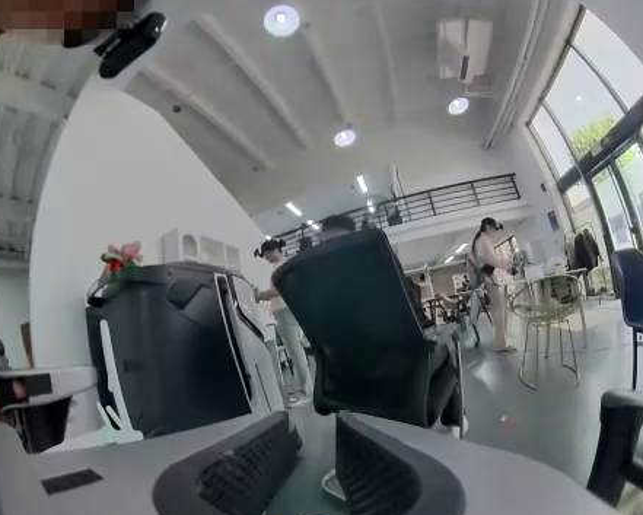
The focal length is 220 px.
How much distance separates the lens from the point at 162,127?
7.682 ft

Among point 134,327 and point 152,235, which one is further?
point 152,235

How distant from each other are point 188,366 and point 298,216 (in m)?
6.81

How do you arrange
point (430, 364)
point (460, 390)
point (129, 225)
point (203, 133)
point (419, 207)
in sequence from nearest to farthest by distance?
1. point (430, 364)
2. point (460, 390)
3. point (129, 225)
4. point (203, 133)
5. point (419, 207)

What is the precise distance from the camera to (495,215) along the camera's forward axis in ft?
17.15

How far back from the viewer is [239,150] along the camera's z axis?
607.2 cm

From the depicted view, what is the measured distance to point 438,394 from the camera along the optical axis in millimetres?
635

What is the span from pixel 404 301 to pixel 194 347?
72.3 centimetres

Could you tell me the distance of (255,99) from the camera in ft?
15.79

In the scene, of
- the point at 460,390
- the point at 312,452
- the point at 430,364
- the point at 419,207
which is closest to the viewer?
the point at 430,364

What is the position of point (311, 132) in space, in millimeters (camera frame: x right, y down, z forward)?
(-261, -3605, 6122)

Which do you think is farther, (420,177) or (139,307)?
(420,177)

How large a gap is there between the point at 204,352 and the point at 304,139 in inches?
259.33

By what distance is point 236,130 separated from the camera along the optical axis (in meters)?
5.43

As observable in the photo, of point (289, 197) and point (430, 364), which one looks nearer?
point (430, 364)

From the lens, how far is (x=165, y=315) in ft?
2.09

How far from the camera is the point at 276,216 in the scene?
23.830 ft

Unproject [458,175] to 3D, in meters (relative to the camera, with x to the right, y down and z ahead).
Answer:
(3.868, -2.440, 5.805)

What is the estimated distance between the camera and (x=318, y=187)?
6.75 meters

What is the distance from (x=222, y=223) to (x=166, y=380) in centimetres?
271.2

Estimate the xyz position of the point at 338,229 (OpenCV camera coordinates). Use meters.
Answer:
(0.085, -0.135, 1.084)

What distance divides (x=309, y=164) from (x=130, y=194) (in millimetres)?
5559

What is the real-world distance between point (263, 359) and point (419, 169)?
671.2 centimetres
